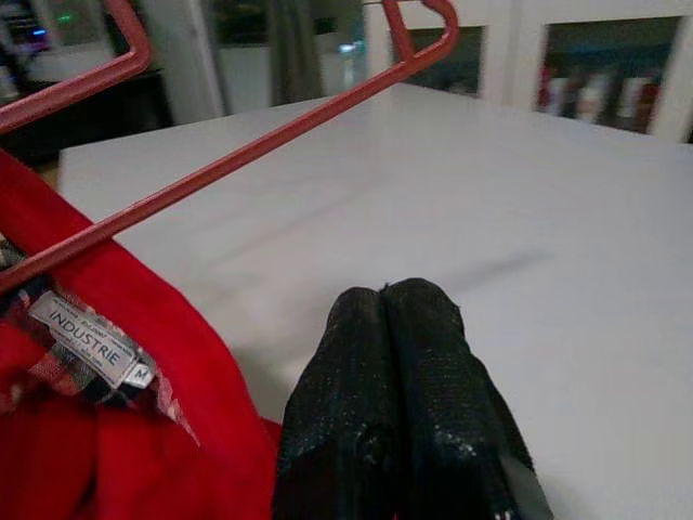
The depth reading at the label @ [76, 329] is 177 mm.
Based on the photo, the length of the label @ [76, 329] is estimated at 45 mm.
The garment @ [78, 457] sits 175 mm from the camera.
